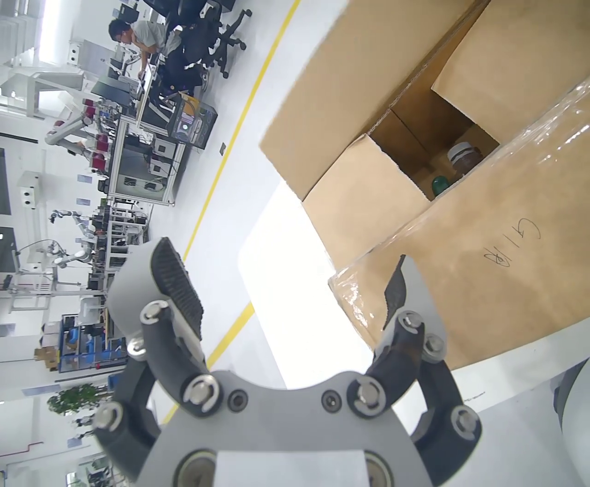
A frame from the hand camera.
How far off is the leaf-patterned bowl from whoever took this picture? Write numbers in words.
not visible
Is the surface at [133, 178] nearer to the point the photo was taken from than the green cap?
nope
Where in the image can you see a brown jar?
[466, 154]
